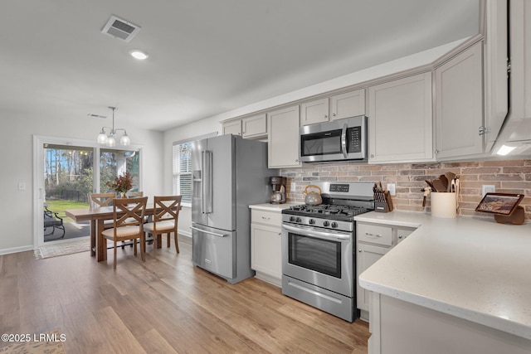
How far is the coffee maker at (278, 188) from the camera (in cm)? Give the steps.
Edge pixels: (277, 176), (277, 204)
Actual size ≈ 38.2 cm
Size in pixels = 204 - 176 = 28 px
Focal length ≈ 250 px
Distance = focal length * actual size / size in pixels = 250 * 38.2 / 28 = 341.1 cm
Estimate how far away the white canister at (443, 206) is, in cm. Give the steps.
Edge pixels: (430, 205), (457, 205)
Actual size ≈ 22.4 cm
Size in pixels = 457 - 430 = 27 px
Distance = focal length * actual size / size in pixels = 250 * 22.4 / 27 = 207.4 cm
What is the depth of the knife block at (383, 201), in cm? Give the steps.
Edge pixels: (383, 190), (383, 212)
Actual size ≈ 21.3 cm
Size in pixels = 212 - 190 = 22 px
Distance = focal length * actual size / size in pixels = 250 * 21.3 / 22 = 242.0 cm
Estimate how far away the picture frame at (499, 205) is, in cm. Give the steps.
Edge pixels: (475, 210), (524, 195)
Actual size ≈ 36.9 cm
Size in pixels = sqrt((524 - 475)^2 + (210 - 195)^2) = 51 px
Distance = focal length * actual size / size in pixels = 250 * 36.9 / 51 = 180.9 cm
